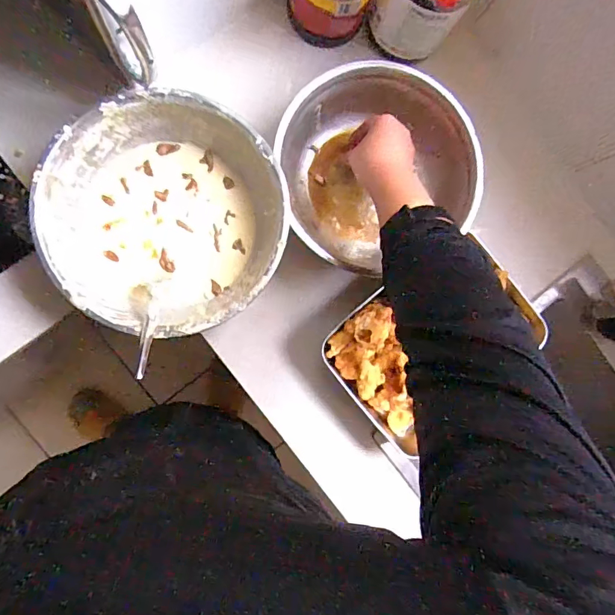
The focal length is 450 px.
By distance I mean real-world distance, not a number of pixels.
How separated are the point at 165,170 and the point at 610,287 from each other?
0.58 metres

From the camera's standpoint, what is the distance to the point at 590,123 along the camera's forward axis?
0.57m

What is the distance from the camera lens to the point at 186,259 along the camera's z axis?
54.3 cm

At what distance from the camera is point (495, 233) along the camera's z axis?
702 mm

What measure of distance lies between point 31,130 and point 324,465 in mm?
534

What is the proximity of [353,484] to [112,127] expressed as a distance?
1.620ft

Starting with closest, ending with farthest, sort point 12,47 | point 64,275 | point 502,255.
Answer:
point 64,275 < point 12,47 < point 502,255

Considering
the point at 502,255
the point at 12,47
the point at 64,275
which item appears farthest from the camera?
the point at 502,255

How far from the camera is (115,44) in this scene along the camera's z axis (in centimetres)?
43.2

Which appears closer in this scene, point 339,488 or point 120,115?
point 120,115

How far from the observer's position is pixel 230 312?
489mm

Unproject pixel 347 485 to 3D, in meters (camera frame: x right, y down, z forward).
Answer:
(0.049, 0.217, 0.552)

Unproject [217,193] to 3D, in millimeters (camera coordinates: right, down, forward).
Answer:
(-109, -138, 548)

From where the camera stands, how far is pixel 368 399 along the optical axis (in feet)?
1.84

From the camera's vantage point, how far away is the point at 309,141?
56.9cm

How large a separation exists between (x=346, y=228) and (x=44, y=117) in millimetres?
389

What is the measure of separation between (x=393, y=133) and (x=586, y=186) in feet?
0.95

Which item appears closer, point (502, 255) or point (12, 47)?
point (12, 47)

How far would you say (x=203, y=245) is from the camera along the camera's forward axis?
21.49 inches

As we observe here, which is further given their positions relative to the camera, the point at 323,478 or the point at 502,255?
the point at 502,255

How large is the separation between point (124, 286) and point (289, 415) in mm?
253

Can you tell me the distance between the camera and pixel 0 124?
527mm

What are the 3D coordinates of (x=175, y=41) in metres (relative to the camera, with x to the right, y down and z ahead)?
(-0.155, -0.313, 0.532)
